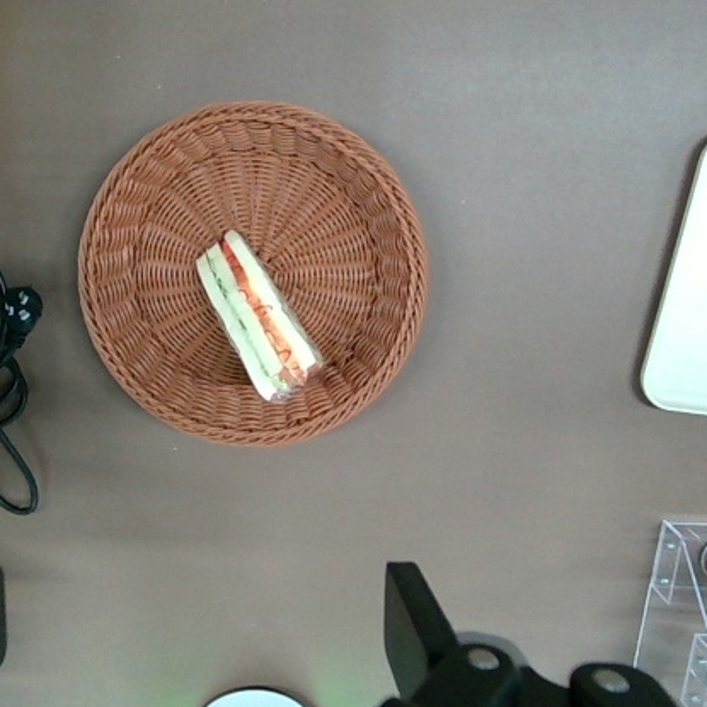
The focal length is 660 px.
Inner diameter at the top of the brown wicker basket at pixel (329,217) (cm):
27
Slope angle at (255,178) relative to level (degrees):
4
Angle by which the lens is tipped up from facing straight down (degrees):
17
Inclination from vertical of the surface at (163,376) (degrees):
39
